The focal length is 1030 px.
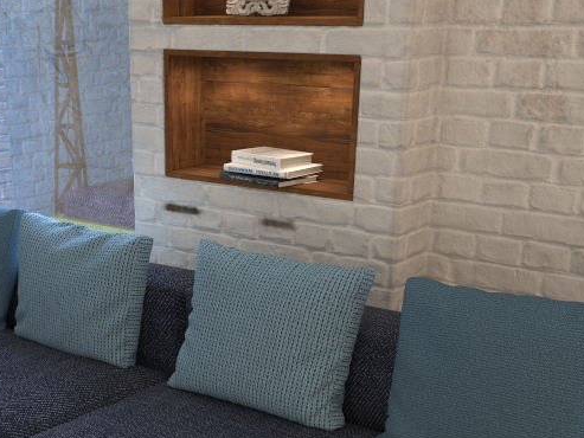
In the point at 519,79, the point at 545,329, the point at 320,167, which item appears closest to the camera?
the point at 545,329

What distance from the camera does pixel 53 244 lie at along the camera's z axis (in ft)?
10.3

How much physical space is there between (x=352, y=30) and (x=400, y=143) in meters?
0.31

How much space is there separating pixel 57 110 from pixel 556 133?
1.93 meters

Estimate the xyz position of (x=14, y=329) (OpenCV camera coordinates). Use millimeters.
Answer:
(-879, 338, 3233)

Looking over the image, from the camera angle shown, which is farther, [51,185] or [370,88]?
[51,185]

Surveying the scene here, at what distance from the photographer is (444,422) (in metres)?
2.32

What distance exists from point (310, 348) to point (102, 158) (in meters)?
1.59

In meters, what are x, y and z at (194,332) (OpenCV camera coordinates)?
(-0.26, 0.29, 2.75)

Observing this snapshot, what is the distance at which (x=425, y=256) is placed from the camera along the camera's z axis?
119 inches

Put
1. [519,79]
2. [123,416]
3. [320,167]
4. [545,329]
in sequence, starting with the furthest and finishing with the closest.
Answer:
[320,167]
[519,79]
[123,416]
[545,329]

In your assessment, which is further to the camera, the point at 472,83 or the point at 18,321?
the point at 18,321

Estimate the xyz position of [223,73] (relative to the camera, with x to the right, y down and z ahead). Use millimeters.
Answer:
(-217, -432, 3342)

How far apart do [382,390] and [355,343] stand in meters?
0.14

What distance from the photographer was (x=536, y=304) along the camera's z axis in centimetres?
229

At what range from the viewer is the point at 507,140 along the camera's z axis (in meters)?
2.84

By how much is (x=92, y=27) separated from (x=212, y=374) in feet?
5.23

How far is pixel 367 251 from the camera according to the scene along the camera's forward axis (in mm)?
2923

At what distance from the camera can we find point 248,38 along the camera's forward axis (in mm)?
3053

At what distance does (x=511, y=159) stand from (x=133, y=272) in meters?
1.06

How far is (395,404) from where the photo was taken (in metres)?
2.43

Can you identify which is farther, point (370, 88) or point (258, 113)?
point (258, 113)

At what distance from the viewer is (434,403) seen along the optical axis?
2.34m
